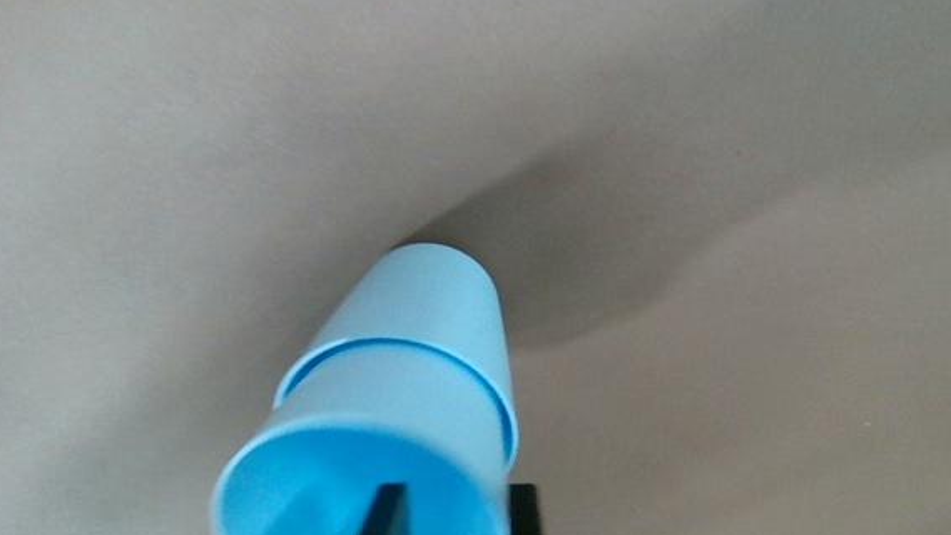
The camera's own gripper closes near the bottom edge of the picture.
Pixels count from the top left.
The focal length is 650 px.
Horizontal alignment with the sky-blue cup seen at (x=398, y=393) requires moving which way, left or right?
left

